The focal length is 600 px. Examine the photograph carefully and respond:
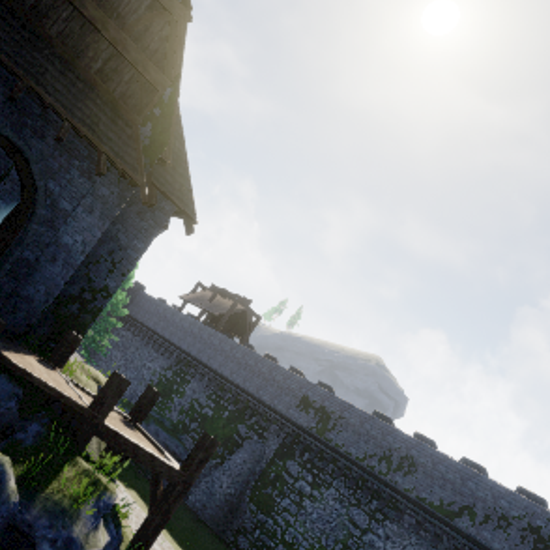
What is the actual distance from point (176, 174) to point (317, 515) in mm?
22108

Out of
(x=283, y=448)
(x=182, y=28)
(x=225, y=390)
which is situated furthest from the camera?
(x=225, y=390)

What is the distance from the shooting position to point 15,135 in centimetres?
1219

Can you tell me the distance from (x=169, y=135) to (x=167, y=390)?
3435 centimetres

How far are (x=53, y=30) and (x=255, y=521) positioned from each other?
29983 mm

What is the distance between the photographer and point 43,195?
507 inches

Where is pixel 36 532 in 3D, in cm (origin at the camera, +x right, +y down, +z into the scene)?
(-383, 409, 922)

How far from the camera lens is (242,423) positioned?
39927mm

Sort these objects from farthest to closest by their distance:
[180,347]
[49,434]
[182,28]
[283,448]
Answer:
[180,347] → [283,448] → [182,28] → [49,434]

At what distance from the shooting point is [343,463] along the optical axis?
33.8m

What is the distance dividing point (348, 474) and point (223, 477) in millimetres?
7529

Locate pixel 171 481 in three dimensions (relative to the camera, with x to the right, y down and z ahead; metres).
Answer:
(-2.47, 4.68, 13.77)

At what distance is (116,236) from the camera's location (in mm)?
17661

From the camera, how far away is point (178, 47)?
14.5m

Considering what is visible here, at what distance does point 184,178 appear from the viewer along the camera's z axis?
1880cm

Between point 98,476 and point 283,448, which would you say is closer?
point 98,476

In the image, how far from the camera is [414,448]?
105 ft

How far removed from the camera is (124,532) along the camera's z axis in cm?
1401

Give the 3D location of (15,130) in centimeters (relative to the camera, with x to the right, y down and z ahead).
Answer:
(-583, -328, 1240)

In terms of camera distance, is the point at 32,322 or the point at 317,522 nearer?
the point at 32,322

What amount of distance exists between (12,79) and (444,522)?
2618cm

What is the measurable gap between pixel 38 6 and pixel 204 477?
32842 millimetres

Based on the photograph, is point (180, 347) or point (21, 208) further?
point (180, 347)
